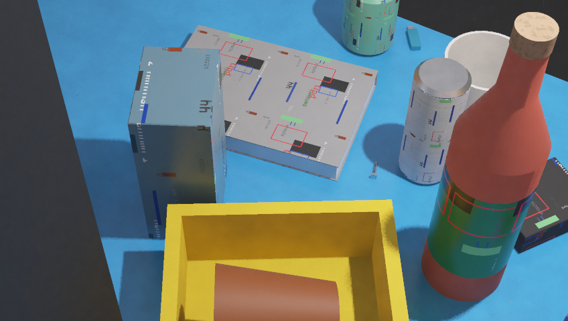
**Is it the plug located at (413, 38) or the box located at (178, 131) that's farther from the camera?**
The plug

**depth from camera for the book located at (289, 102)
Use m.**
About 0.923 metres

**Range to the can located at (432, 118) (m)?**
About 0.804 metres

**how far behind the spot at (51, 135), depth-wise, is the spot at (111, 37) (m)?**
About 0.540 metres

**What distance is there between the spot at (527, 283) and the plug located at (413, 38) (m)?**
About 0.337 metres

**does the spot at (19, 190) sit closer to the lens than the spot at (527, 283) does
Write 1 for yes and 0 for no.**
1

